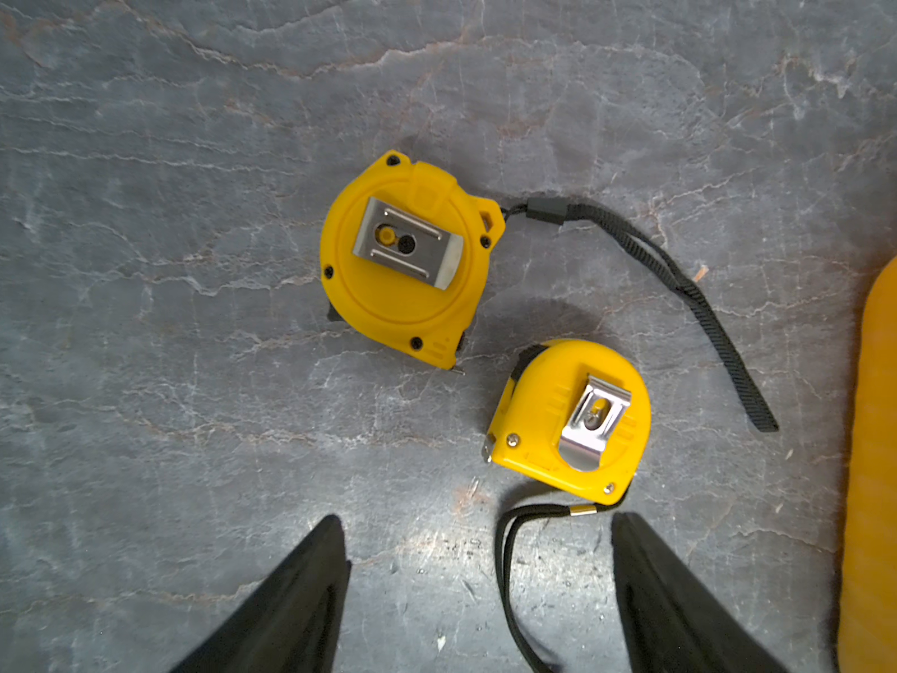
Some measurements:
Prompt: Report fingertip-to-strap located at (542,208) range. Reply in plain English.
Response: About 4.5 inches straight-line.

Prompt: Based on the hand-eye camera, up or down to aim at the small tape measure located at (411,236)? Reply in plain English.
Response: Up, in its own frame.

Prompt: how far do the fingers have to go forward to get to the small tape measure located at (411,236)
Reply in plain English.
Response: I'd say 2.5 inches.

Prompt: Where does the small tape measure located at (411,236) sit laterally compared with the fingertips? Reply in plain English.
Response: It comes to 0.8 inches to the left.

